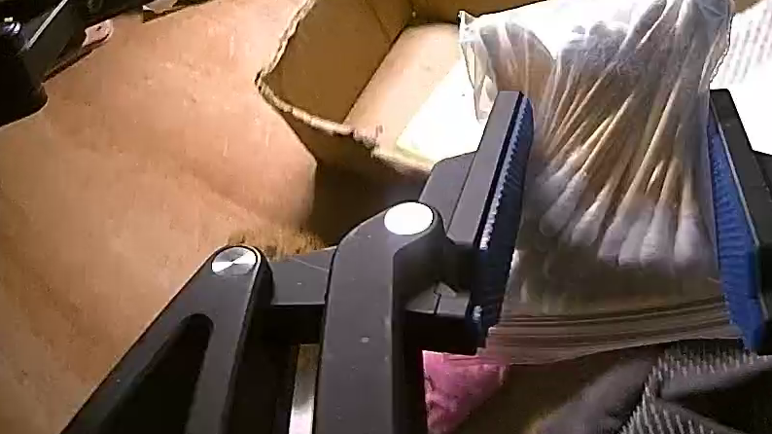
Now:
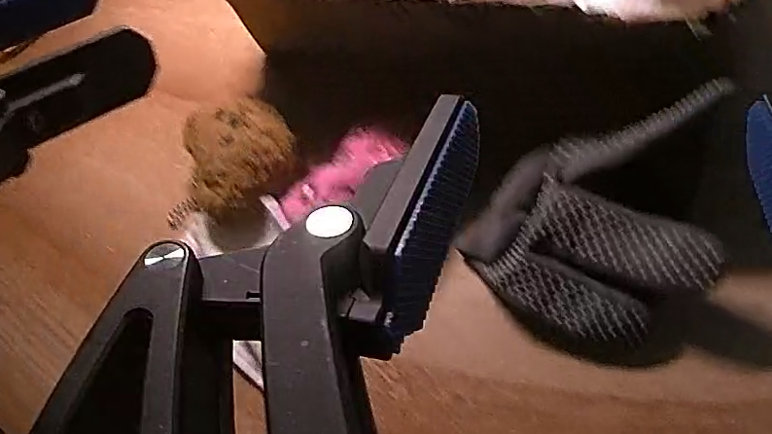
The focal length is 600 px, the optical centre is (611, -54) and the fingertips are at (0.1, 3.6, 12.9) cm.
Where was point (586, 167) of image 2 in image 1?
[689, 388]
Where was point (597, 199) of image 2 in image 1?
[697, 418]
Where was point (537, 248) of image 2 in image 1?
out of view
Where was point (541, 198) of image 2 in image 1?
[638, 411]
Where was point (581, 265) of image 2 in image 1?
out of view
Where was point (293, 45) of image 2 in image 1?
[350, 166]
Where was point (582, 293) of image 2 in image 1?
out of view
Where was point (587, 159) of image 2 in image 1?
[691, 379]
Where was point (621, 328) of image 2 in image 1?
out of view
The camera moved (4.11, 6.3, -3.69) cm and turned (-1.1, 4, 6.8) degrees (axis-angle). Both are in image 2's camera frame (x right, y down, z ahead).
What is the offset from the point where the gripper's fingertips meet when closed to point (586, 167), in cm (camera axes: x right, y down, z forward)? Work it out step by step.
Match in image 1: (689, 388)
Lens distortion: too large to triangulate
Depth ≈ 20.3 cm
Right of the camera ≈ -0.9 cm
Down from the camera ≈ 7.9 cm
Offset = (right, down, depth) − fingertips = (-0.9, 7.9, 20.3) − (0.1, 3.6, 12.9) = (-1.0, 4.3, 7.4) cm
Between the fingers? no
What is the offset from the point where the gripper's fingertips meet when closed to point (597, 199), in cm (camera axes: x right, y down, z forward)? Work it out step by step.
Match in image 1: (697, 418)
Lens distortion: too large to triangulate
Depth ≈ 19.8 cm
Right of the camera ≈ -0.5 cm
Down from the camera ≈ 8.9 cm
Offset = (right, down, depth) − fingertips = (-0.5, 8.9, 19.8) − (0.1, 3.6, 12.9) = (-0.6, 5.3, 6.9) cm
Between the fingers? no
